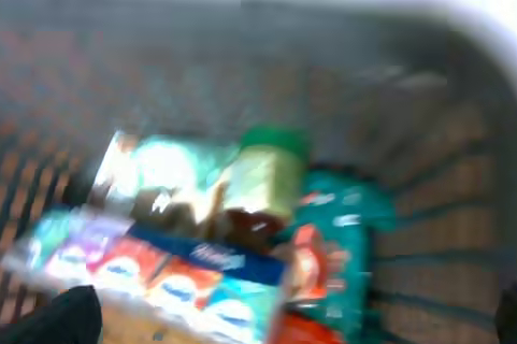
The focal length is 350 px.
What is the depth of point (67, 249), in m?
0.315
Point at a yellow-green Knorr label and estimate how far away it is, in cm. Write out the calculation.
Position in the image: (268, 169)
Endpoints: (231, 173), (300, 187)
Apparent span = sqrt((300 - 231)**2 + (187 - 173)**2) = 70 px
Actual span ~ 6.3 cm
Depth = focal length * actual span / apparent span = 350 * 6.3 / 70 = 31.5 cm
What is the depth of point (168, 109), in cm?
30.7
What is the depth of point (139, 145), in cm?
34.5
